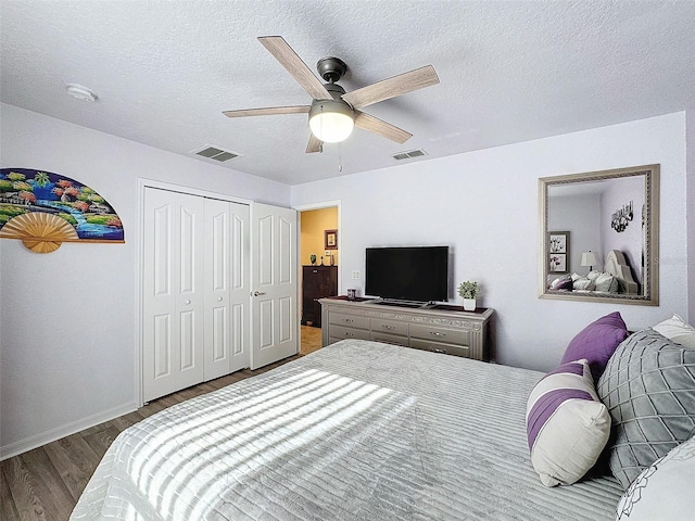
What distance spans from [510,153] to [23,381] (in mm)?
4505

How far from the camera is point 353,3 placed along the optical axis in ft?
4.40

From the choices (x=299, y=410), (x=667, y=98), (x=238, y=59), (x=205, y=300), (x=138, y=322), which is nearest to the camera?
(x=299, y=410)

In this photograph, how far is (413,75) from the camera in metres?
1.41

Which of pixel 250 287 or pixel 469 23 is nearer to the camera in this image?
pixel 469 23

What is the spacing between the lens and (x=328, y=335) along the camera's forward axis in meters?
3.78

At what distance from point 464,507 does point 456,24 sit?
192 centimetres

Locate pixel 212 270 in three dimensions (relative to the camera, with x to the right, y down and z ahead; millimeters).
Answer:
(-1562, 119, 3574)

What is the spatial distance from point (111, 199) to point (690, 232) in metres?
4.67

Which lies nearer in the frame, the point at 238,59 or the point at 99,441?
the point at 238,59

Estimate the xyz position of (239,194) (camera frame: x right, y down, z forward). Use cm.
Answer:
(-135, -82, 388)

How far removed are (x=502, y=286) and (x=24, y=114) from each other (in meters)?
4.22

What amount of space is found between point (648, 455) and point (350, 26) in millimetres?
1927

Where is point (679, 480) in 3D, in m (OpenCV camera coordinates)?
(0.67, 0.45, 0.63)

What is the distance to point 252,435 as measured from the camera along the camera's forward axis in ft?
3.96

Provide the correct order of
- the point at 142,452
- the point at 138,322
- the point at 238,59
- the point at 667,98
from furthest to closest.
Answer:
the point at 138,322, the point at 667,98, the point at 238,59, the point at 142,452

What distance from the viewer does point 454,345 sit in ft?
9.59

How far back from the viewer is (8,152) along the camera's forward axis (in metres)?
2.21

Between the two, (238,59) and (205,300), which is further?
(205,300)

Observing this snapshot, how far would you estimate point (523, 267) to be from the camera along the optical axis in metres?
2.97

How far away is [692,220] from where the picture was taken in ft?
7.41

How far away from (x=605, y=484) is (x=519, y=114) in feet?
7.77

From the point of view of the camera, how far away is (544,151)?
113 inches
